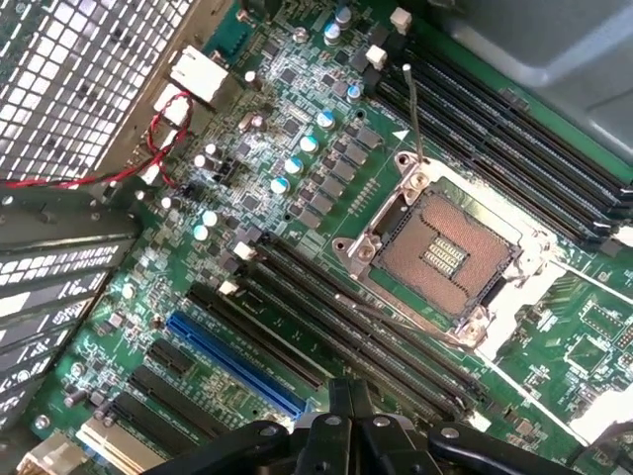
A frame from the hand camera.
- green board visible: Yes.
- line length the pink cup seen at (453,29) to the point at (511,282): Pink cup not visible.
